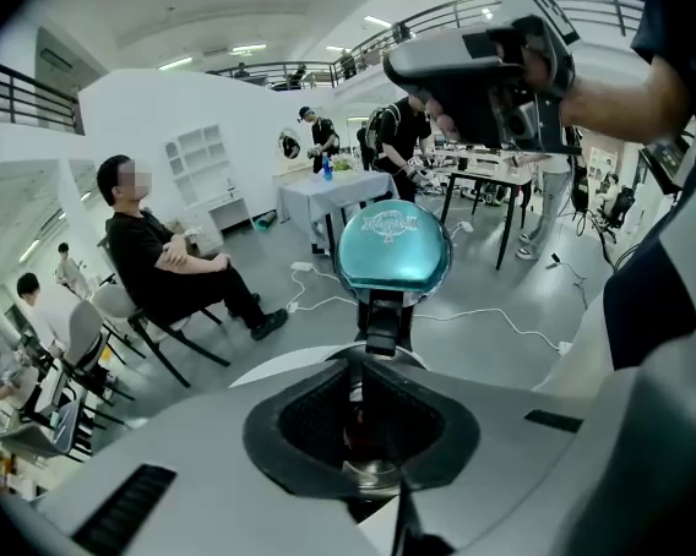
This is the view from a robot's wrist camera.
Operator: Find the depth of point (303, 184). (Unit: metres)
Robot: 1.48 meters
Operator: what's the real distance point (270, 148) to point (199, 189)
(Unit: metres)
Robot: 1.61 meters
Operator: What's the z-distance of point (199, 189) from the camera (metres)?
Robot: 2.62 meters
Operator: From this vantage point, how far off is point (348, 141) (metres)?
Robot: 5.88 meters
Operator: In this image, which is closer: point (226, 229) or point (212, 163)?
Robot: Point (212, 163)
